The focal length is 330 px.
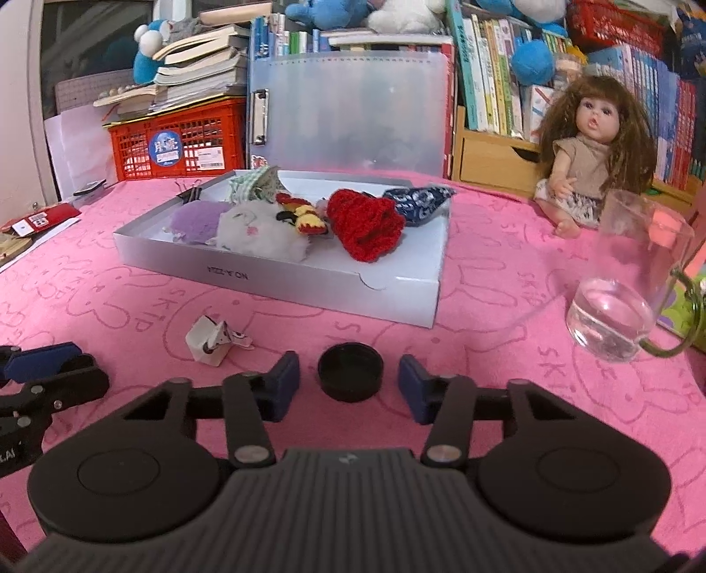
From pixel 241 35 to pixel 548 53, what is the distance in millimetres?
505

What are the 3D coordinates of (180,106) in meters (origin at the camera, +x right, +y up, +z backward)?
(-0.315, 0.325, -0.490)

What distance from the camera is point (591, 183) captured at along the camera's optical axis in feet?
1.118

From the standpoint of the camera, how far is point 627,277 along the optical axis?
0.569 feet

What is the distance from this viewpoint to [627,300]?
17.8 cm

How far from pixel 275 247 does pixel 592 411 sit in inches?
9.29

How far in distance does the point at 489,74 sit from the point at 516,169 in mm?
178

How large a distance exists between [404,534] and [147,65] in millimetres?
809

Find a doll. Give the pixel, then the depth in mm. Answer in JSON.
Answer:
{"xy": [591, 163], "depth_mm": 331}

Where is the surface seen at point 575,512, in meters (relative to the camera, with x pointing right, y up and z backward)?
(0.037, -0.038, -0.033)

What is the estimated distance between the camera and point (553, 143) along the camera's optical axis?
36.4 centimetres

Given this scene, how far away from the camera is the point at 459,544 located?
33 mm

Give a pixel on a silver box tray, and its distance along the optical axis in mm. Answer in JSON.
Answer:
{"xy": [274, 282], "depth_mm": 217}

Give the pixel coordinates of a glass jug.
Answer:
(618, 300)

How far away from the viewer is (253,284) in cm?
22.4

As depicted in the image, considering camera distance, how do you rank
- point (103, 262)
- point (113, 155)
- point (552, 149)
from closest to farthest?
1. point (103, 262)
2. point (552, 149)
3. point (113, 155)

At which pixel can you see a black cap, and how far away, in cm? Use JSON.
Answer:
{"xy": [351, 375], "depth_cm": 15.7}

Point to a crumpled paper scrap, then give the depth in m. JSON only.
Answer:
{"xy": [212, 342], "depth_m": 0.164}

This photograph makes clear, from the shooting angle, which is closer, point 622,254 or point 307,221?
point 622,254

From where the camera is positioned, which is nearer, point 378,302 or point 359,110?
point 378,302

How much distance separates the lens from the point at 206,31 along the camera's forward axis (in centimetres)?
44.6

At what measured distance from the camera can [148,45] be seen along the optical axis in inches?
17.72
